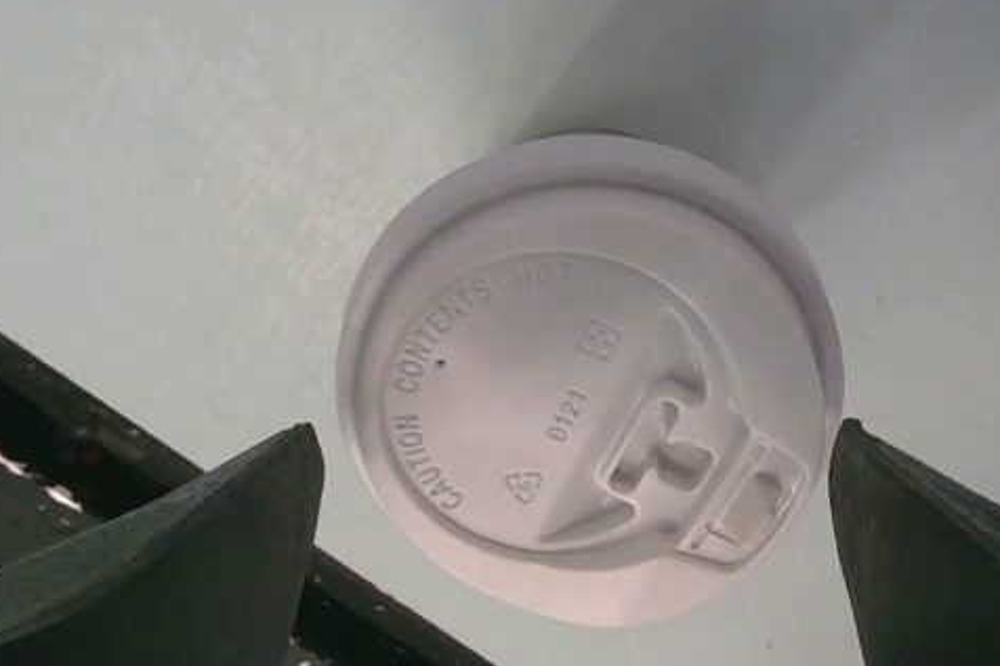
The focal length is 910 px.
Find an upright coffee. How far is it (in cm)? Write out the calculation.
Pixel: (591, 406)
Opposite edges: (413, 197), (765, 549)
Size in pixels = √((765 − 413)² + (549 − 197)²) = 498 px
Real size ≈ 8.5 cm
Depth = focal length × real size ÷ size in pixels = 910 × 8.5 ÷ 498 = 15.5 cm
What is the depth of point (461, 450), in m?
0.156
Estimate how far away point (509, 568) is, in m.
0.164
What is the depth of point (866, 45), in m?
0.224
